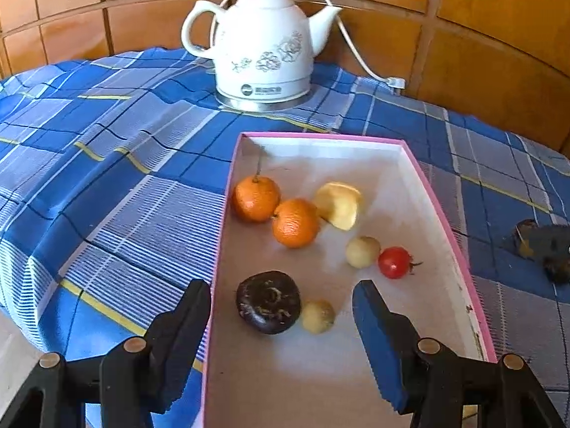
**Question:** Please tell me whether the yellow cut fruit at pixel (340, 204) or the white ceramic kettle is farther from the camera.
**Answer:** The white ceramic kettle lies farther out.

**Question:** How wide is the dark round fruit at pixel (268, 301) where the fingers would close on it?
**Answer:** Looks like 42 mm.

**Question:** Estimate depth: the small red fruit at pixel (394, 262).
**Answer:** It's roughly 218 mm from the lens.

